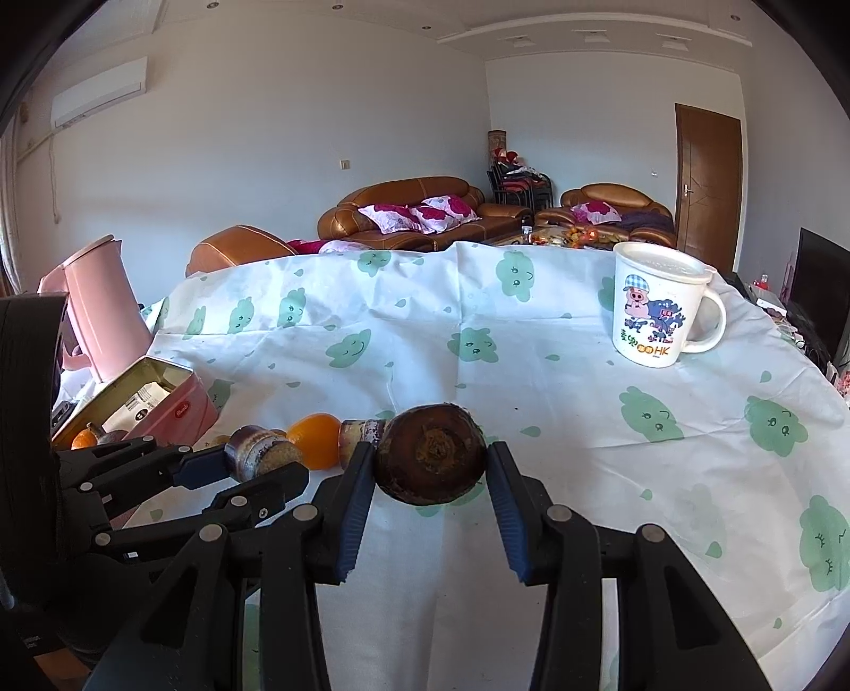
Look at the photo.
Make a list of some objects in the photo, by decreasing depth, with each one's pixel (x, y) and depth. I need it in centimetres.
1. brown cylindrical object: [496, 138], 371.0 cm
2. black chair: [501, 195], 365.1 cm
3. pink floral pillow: [454, 205], 287.5 cm
4. brown leather sofa: [623, 198], 282.0 cm
5. pink floral pillow: [595, 212], 278.1 cm
6. pink floral pillow: [433, 219], 258.1 cm
7. brown leather sofa: [344, 221], 237.5 cm
8. pink floral pillow: [389, 219], 230.6 cm
9. brown leather sofa: [239, 245], 118.7 cm
10. white cartoon mug: [659, 291], 21.0 cm
11. orange fruit: [316, 435], 18.3 cm
12. brown cylindrical object: [352, 432], 18.0 cm

